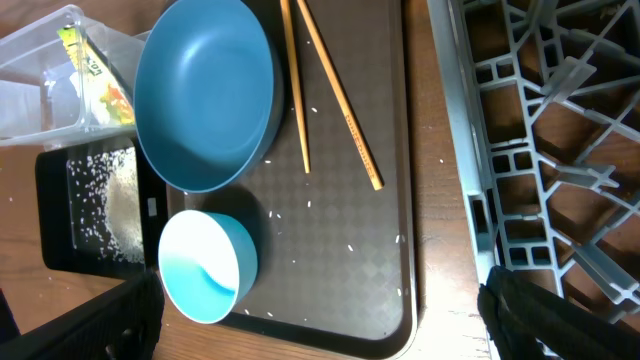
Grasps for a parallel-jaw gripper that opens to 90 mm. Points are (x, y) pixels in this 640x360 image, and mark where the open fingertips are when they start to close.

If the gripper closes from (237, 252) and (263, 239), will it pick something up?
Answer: Yes

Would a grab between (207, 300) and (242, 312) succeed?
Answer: No

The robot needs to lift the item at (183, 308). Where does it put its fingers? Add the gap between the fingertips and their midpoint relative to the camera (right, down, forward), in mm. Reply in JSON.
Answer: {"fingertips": [[223, 282], [224, 328]], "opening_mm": 53, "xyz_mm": [-103, 142, 360]}

